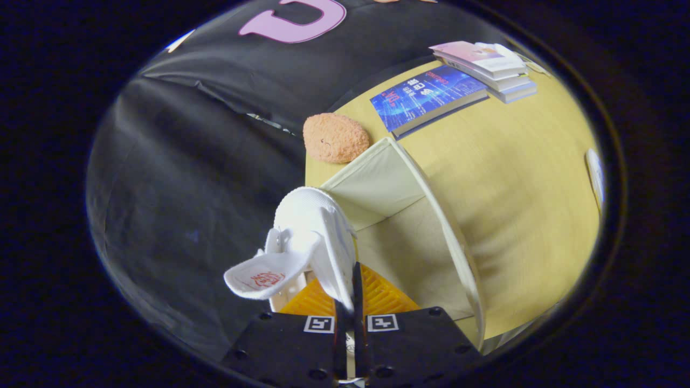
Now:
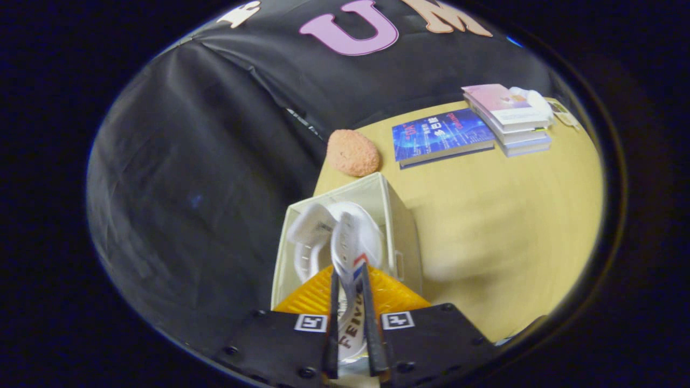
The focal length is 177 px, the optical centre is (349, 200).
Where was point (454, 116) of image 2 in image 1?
[434, 73]
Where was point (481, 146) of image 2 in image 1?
[477, 97]
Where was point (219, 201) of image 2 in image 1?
[204, 232]
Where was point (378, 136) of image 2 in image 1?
[357, 114]
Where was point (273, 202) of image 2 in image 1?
[261, 219]
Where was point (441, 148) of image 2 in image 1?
[436, 106]
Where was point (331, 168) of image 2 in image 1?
[315, 162]
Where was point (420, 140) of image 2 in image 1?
[408, 104]
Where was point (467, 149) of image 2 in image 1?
[464, 102]
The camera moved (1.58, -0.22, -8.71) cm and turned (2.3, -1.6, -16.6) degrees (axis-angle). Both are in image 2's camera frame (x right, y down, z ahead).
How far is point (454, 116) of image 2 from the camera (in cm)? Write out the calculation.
Same point in image 1: (434, 73)
Lens distortion: too large to triangulate
Depth ~ 38.8 cm
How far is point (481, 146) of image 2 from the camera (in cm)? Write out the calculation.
Same point in image 1: (477, 97)
Lens distortion: too large to triangulate
Depth ~ 32.0 cm
